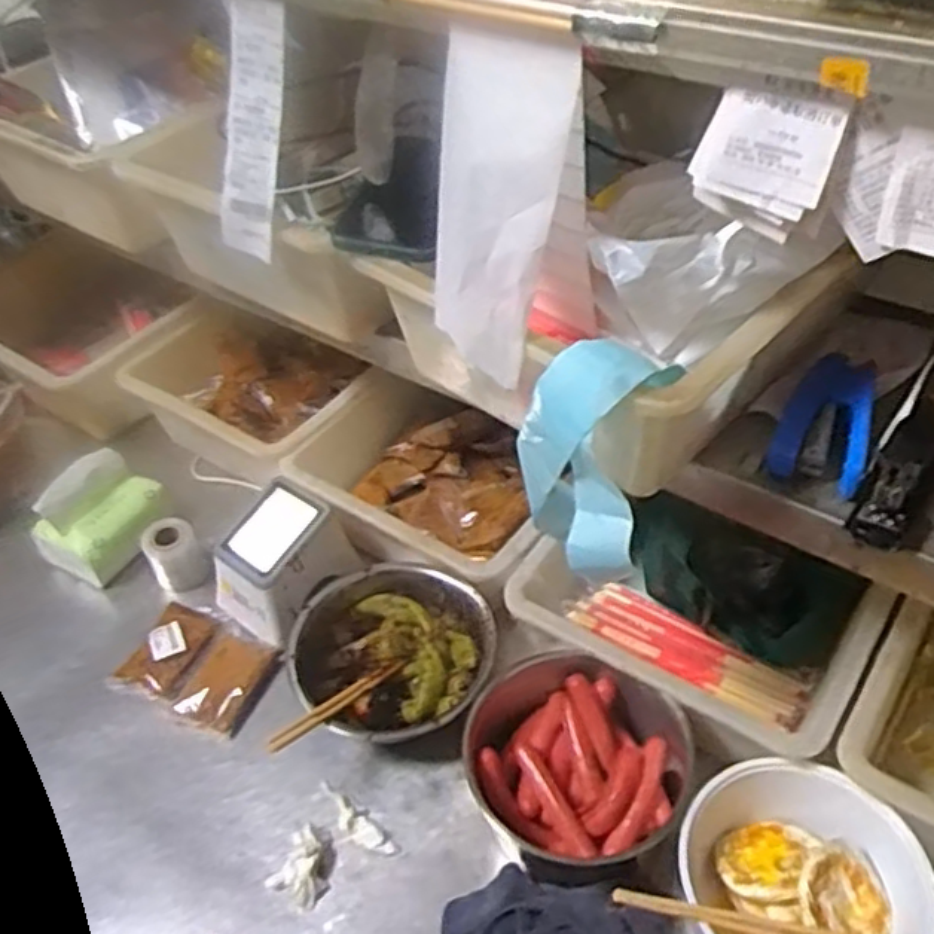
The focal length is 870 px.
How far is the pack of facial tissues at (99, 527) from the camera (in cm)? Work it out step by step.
Opposite edges: (122, 455), (45, 560)
Actual size ≈ 14.0 cm
Size in the image = sqrt((122 - 45)^2 + (560 - 455)^2) = 130 px
Distance from the camera = focal length * actual size / size in the image = 870 * 14.0 / 130 = 93.7 cm
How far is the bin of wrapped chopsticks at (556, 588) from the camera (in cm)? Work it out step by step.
Opposite edges: (504, 601), (873, 653)
Actual size ≈ 33.2 cm
Size in the image = sqrt((873 - 504)^2 + (653 - 601)^2) = 373 px
Distance from the camera = focal length * actual size / size in the image = 870 * 33.2 / 373 = 77.4 cm
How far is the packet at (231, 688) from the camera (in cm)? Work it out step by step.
Opposite edges: (252, 640), (198, 727)
Actual size ≈ 9.7 cm
Size in the image = sqrt((252 - 198)^2 + (727 - 640)^2) = 102 px
Distance from the camera = focal length * actual size / size in the image = 870 * 9.7 / 102 = 82.7 cm
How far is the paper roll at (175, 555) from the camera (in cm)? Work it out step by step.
Opposite edges: (158, 520), (193, 590)
Actual size ≈ 8.3 cm
Size in the image = sqrt((193 - 158)^2 + (590 - 520)^2) = 78 px
Distance from the camera = focal length * actual size / size in the image = 870 * 8.3 / 78 = 92.6 cm
